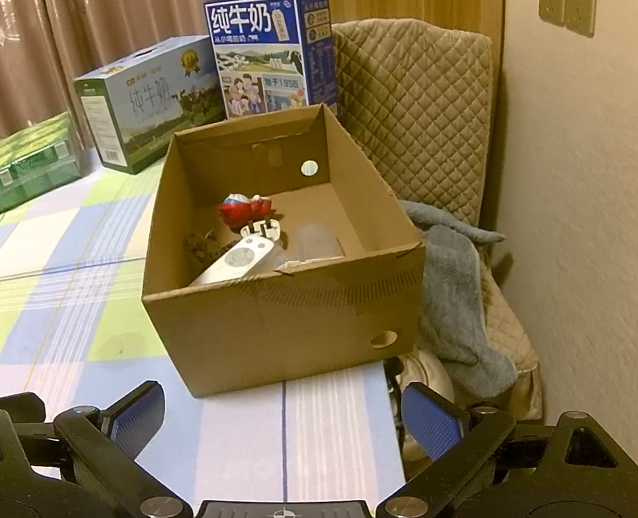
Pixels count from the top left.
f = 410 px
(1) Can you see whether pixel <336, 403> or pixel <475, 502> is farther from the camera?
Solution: pixel <336, 403>
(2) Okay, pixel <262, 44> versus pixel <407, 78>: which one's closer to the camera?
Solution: pixel <262, 44>
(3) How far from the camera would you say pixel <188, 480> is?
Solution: 12 inches
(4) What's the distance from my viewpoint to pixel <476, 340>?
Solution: 29 inches
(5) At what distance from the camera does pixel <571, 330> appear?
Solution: 30 inches
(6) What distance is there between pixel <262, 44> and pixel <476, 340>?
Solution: 26 inches
